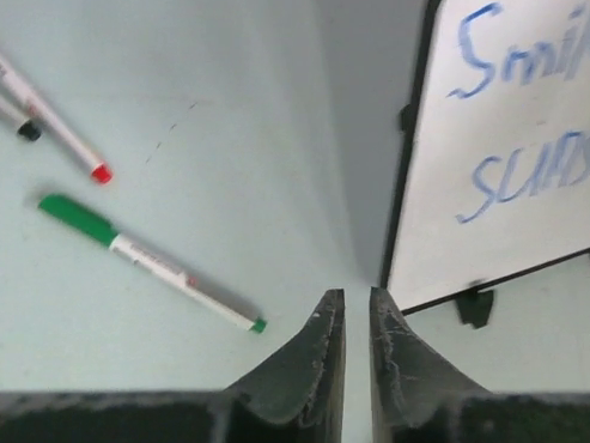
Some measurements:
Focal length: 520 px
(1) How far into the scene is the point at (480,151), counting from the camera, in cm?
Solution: 27.2 cm or so.
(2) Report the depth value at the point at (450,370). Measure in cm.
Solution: 8.5 cm or so.
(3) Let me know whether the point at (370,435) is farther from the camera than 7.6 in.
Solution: yes
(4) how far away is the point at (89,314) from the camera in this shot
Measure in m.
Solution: Close to 0.299 m.
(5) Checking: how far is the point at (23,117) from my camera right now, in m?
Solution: Its depth is about 0.306 m.
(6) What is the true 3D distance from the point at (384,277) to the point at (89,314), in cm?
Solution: Just about 16.8 cm.
